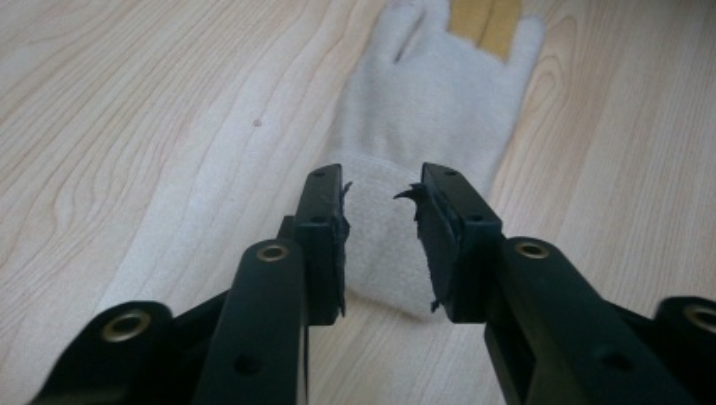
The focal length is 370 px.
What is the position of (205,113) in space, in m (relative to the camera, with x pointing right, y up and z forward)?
(-0.075, 0.044, 0.179)

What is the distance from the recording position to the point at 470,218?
0.080 metres

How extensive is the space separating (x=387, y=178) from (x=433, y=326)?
6.5cm

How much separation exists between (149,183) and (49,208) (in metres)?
0.041

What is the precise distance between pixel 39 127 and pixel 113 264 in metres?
0.079

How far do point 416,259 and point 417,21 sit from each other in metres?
0.127

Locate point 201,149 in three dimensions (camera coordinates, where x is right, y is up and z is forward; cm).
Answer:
(-7.4, 2.5, 17.2)

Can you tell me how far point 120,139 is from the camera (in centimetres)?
17.0

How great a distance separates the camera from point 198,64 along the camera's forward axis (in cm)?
18.9

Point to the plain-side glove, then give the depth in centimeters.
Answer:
[431, 93], 15.9 centimeters

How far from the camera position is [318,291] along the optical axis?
82 millimetres

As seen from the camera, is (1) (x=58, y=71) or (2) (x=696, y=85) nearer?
(1) (x=58, y=71)

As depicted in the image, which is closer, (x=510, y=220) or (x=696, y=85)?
(x=510, y=220)

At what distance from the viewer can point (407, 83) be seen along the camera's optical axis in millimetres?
161

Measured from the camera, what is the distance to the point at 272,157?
6.86 inches

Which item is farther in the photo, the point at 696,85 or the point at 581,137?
the point at 696,85

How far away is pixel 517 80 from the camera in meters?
0.189

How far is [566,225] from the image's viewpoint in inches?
6.92
